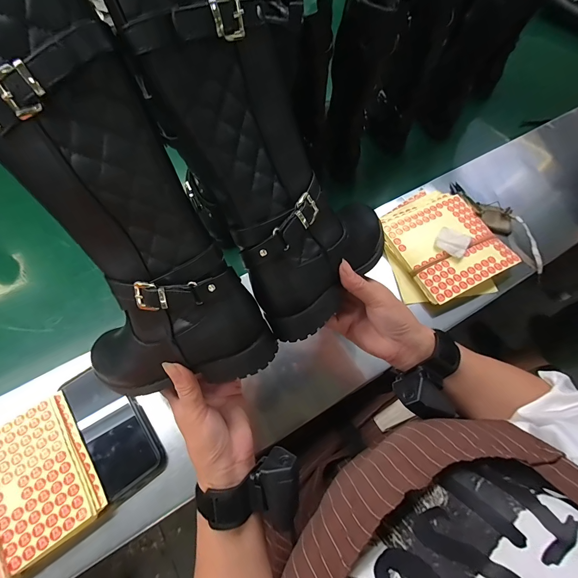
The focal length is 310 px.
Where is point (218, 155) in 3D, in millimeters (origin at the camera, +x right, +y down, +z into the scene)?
(-52, -97, 226)

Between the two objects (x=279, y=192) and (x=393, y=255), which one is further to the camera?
(x=393, y=255)

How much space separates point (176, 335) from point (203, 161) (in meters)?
0.143

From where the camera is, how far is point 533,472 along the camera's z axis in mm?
214

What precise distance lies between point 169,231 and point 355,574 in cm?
27.1

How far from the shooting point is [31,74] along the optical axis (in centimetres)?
17.3

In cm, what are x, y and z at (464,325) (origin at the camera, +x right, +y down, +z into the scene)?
(71.9, 15.1, 128.1)

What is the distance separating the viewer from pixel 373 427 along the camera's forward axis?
44.4cm

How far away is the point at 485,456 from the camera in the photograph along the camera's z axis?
221 mm

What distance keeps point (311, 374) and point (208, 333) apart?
32.2cm

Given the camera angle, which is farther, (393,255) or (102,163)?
(393,255)

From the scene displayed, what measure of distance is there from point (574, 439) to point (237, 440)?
27.5cm

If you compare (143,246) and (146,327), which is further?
(146,327)

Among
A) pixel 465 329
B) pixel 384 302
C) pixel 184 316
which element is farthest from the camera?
pixel 465 329

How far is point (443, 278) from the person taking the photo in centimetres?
48.6

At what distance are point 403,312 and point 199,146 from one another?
0.241m

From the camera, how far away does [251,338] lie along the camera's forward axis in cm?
28.0

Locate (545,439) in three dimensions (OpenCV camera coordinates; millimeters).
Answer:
(196, 115, 238)

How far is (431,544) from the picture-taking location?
0.675 feet

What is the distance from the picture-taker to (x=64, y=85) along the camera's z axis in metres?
0.184

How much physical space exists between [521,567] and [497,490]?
40mm

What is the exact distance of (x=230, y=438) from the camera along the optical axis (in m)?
0.300

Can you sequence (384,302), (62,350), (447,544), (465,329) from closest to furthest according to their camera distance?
(447,544) < (384,302) < (62,350) < (465,329)
